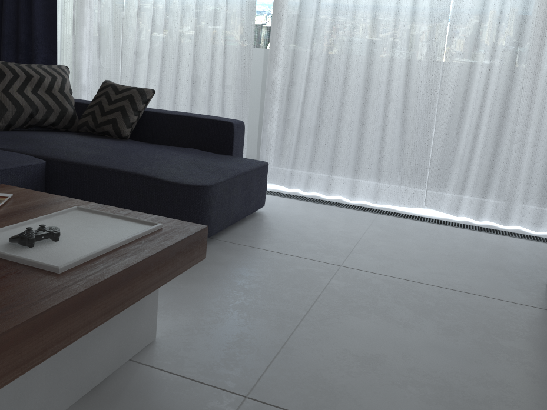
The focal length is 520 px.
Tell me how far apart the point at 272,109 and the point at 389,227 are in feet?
3.96

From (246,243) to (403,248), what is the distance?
2.59ft

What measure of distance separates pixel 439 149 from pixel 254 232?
4.58ft

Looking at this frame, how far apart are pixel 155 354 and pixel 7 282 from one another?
1.80ft

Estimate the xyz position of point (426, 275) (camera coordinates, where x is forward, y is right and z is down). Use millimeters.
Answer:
(2295, 662, 303)

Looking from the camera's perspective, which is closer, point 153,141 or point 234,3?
point 153,141

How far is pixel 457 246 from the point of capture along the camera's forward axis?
2751 millimetres

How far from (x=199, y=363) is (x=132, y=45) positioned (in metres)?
3.14

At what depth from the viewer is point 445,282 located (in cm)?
223

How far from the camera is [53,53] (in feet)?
13.6

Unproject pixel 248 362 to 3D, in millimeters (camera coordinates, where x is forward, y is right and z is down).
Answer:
(1495, -71, 438)

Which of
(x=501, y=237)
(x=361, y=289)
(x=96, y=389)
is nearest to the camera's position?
(x=96, y=389)

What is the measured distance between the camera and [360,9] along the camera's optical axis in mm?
3266

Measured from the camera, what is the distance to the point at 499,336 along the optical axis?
1797 millimetres

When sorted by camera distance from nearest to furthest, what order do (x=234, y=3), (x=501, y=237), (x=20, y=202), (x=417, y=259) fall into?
(x=20, y=202), (x=417, y=259), (x=501, y=237), (x=234, y=3)

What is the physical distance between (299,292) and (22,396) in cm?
110

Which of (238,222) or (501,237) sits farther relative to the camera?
(501,237)

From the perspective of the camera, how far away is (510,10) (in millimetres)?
3007

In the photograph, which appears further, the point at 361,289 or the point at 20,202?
the point at 361,289

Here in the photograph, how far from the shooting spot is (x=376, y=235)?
9.26 feet

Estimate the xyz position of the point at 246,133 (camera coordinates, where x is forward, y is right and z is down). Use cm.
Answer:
(375, -20, -52)

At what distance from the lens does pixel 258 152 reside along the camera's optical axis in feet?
12.7

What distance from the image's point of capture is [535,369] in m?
1.61
